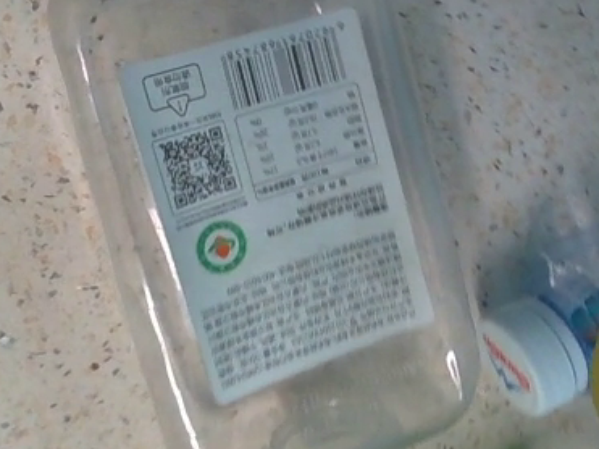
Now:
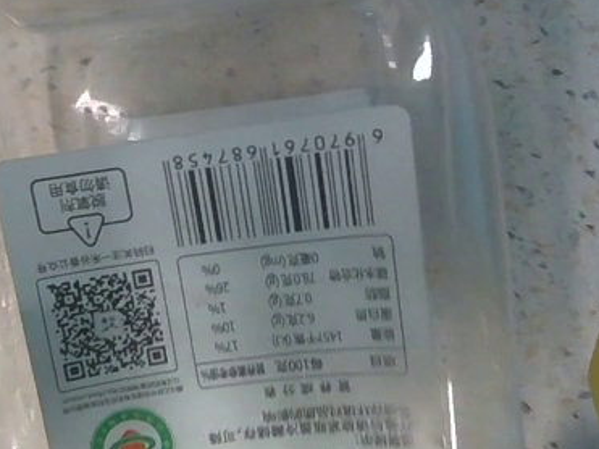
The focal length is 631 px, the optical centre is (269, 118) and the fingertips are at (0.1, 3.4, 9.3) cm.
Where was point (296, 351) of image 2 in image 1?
[311, 165]
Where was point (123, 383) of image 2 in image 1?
[211, 205]
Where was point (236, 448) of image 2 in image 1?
[284, 236]
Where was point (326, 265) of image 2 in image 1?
[322, 108]
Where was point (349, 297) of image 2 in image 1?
[338, 125]
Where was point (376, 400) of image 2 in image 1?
[362, 186]
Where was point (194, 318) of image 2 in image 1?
[249, 155]
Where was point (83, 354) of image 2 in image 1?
[185, 188]
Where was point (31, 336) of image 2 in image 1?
[152, 180]
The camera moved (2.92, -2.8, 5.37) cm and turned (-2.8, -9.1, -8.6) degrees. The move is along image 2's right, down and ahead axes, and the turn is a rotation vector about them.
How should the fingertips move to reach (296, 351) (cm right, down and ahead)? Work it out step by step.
Match in image 1: (311, 165)
Lens distortion: small
Without the rotation = (311, 165) rotated by (2.8, 9.1, 8.6) degrees = (408, 148)
Parallax in y = 148 - 351 = -203 px
Pixels from centre = 148 - 118 = 30 px
Depth = (focal length * move down - pixels from centre * move ahead) / parallax = (631 * (-2.8) - 30 * 5.37) / (-203) = (-1766.8 - 161.1) / (-203) = -1927.9 / (-203) = 9.5 cm
Right of the camera = (x - centre x) * depth / focal length = (296 - 269) * 9.5 / 631 = 0.4 cm
Down from the camera = (y - centre y) * depth / focal length = (351 - 118) * 9.5 / 631 = 3.5 cm
From the fingertips = (right, down, depth) - fingertips = (0.4, 3.5, 9.5) - (0.1, 3.4, 9.3) = (0.3, 0.1, 0.2) cm
Between the fingers? yes
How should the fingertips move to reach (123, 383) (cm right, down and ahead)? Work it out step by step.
Match in image 1: (211, 205)
Lens distortion: small
Without the rotation = (211, 205) rotated by (2.8, 9.1, 8.6) degrees = (301, 172)
Parallax in y = 172 - 383 = -211 px
Pixels from centre = 172 - 118 = 54 px
Depth = (focal length * move down - pixels from centre * move ahead) / parallax = (631 * (-2.8) - 54 * 5.37) / (-211) = (-1766.8 - 289.98) / (-211) = -2056.78 / (-211) = 9.7 cm
Right of the camera = (x - centre x) * depth / focal length = (123 - 269) * 9.7 / 631 = -2.2 cm
Down from the camera = (y - centre y) * depth / focal length = (383 - 118) * 9.7 / 631 = 4.1 cm
From the fingertips = (right, down, depth) - fingertips = (-2.2, 4.1, 9.7) - (0.1, 3.4, 9.3) = (-2.3, 0.7, 0.4) cm
Between the fingers? maybe
